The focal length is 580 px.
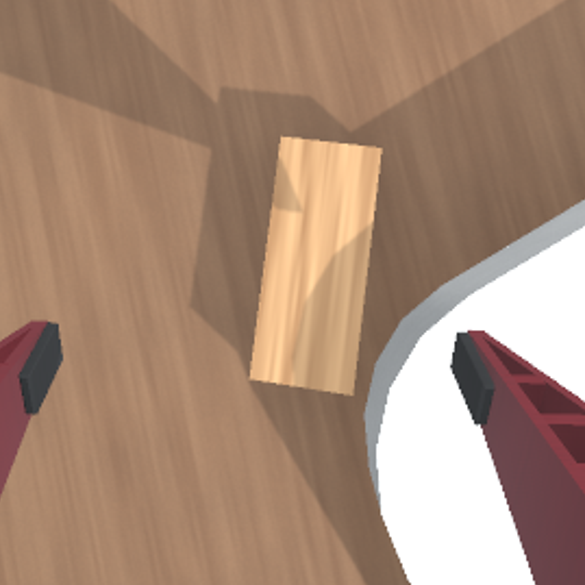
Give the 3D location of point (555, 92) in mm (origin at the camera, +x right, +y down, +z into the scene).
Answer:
(67, -52, 147)

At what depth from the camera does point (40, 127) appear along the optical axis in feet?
0.495

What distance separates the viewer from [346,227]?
14.0 cm

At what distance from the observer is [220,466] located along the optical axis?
0.159 meters

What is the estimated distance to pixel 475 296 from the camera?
0.128 meters

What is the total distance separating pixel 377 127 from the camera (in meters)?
0.149

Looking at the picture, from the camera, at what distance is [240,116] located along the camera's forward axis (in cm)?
14.9

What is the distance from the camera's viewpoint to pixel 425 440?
0.504 ft

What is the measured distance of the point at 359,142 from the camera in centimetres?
15.0
